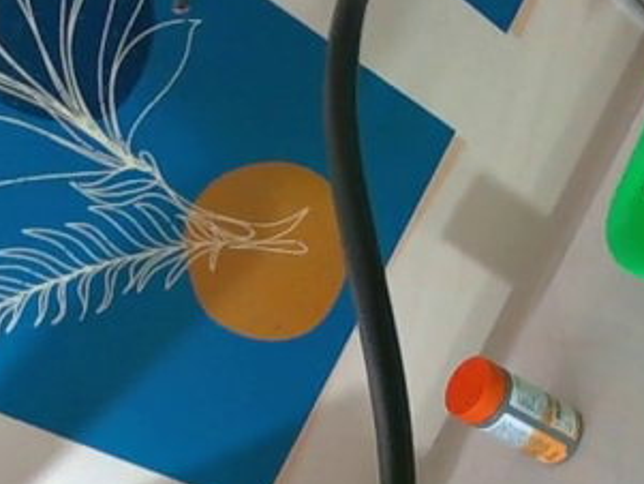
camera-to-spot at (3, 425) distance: 702 millimeters.
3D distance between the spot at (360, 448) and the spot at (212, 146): 323 millimeters.
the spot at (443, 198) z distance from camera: 828 millimeters.
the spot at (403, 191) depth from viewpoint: 812 millimeters.
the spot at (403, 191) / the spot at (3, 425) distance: 410 millimeters.
